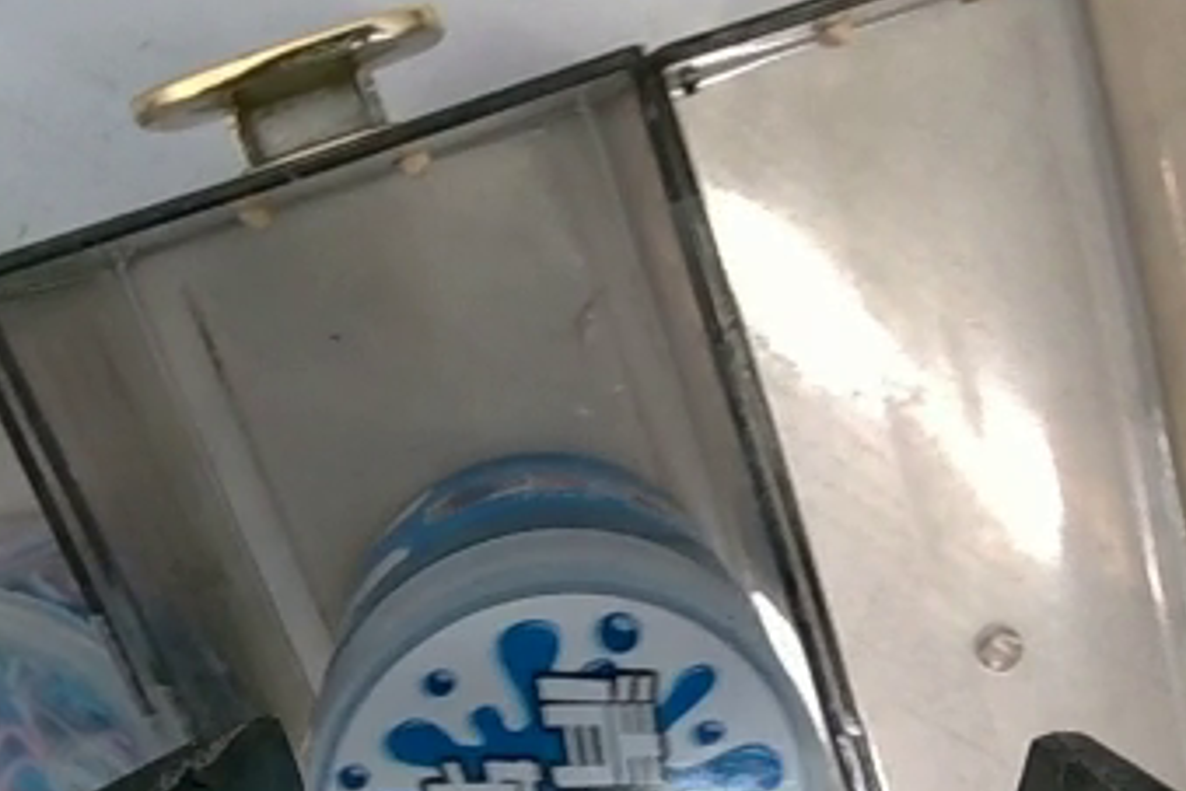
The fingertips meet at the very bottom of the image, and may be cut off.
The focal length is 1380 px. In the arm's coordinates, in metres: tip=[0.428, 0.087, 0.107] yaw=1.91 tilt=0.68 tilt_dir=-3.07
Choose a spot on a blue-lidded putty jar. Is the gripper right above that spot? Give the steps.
Blue-lidded putty jar: pixel (561, 757)
Where the gripper would land: (631, 716)
Error right in the image ≈ -0.008 m
Error up in the image ≈ -0.005 m
Image right, in the arm's axes = (cos(yaw), sin(yaw)) = (cos(1.91), sin(1.91)) = (-0.333, 0.943)
Image up, in the arm's axes = (-sin(yaw), cos(yaw)) = (-0.943, -0.333)
Move = error right · image right + error up · image up = -0.008 · (-0.333, 0.943) + (-0.005) · (-0.943, -0.333) = (0.007, -0.006) m
Target = tip + move = (0.428, 0.087) + (0.007, -0.006) = (0.435, 0.081) m
Distance to move = √(0.007² + (-0.006)²) = 0.009 m
Lined up (within 0.02 m)? 0.009 < 0.02, so yes
